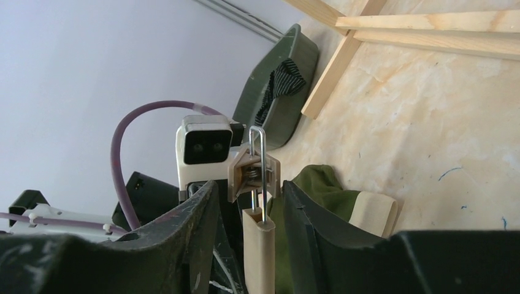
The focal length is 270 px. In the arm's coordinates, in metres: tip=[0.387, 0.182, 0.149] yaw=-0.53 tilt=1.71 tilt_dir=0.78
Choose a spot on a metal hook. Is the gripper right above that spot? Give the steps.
Metal hook: at (264, 186)
Where the gripper would land: (253, 185)
Offset right in the image ≈ 0.003 m
Offset up in the image ≈ -0.001 m
Image right, in the arm's axes = (cos(yaw), sin(yaw)) = (cos(-0.53), sin(-0.53)) = (0.863, -0.506)
Image up, in the arm's axes = (-sin(yaw), cos(yaw)) = (0.506, 0.863)
Move = offset right × image right + offset up × image up = 0.003 × (0.863, -0.506) + (-0.001) × (0.506, 0.863) = (0.002, -0.002) m
New position = tip + move = (0.387, 0.182) + (0.002, -0.002) = (0.389, 0.180) m
Distance to move = √(0.002² + (-0.002)²) = 0.003 m
Lined up (within 0.02 m)? 0.003 < 0.02, so yes
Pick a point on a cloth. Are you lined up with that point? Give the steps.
Cloth: at (316, 180)
Where the gripper would land: (253, 185)
Offset right in the image ≈ -0.054 m (as if seen from straight overhead; perspective puts the point's pixel right of the landing spot)
Offset up in the image ≈ 0.125 m
Image right, in the arm's axes = (cos(yaw), sin(yaw)) = (cos(-0.53), sin(-0.53)) = (0.863, -0.506)
Image up, in the arm's axes = (-sin(yaw), cos(yaw)) = (0.506, 0.863)
Move = offset right × image right + offset up × image up = -0.054 × (0.863, -0.506) + 0.125 × (0.506, 0.863) = (0.017, 0.135) m
New position = tip + move = (0.387, 0.182) + (0.017, 0.135) = (0.404, 0.317) m
Distance to move = √(0.017² + 0.135²) = 0.136 m
Lined up (within 0.02 m)? 0.136 ≥ 0.02, so no
